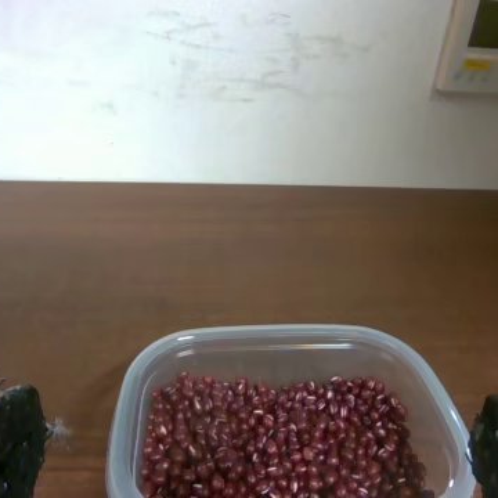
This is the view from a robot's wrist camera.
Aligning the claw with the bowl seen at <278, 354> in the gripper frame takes 0.01 m to the right and 0.09 m down.
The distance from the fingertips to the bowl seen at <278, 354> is 0.17 m.
